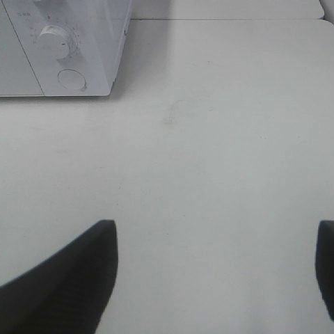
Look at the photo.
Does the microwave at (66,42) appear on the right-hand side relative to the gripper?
no
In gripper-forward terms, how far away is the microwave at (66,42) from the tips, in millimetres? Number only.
344
